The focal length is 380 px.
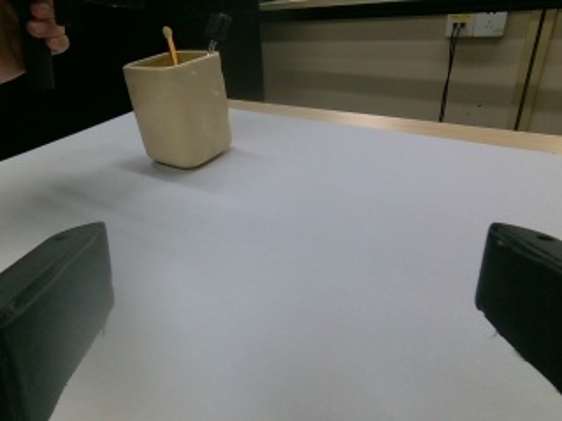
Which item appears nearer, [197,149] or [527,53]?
[197,149]

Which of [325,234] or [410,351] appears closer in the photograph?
[410,351]

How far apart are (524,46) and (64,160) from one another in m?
1.360

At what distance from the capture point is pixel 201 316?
0.757 feet

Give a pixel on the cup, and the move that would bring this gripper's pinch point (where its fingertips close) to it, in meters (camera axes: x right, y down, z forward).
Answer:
(180, 107), offset (-0.103, -0.109, 0.261)

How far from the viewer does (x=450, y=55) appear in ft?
4.368

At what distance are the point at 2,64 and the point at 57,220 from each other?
15.4 cm

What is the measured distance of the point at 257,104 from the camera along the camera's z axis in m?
0.667

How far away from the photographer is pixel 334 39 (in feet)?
4.923

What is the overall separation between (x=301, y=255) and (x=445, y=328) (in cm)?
10.3

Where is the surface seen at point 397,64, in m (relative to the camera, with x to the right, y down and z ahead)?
(0.430, -0.543, 1.433)

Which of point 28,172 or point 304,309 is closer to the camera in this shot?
point 304,309

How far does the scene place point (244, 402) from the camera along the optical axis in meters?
0.182

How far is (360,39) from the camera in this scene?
4.764 ft

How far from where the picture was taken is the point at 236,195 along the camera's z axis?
356 mm

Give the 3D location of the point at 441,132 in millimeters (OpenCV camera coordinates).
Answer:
(198, -97, 483)

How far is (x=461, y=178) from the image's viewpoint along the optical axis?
0.345 metres

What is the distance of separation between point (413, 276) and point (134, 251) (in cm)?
20.5
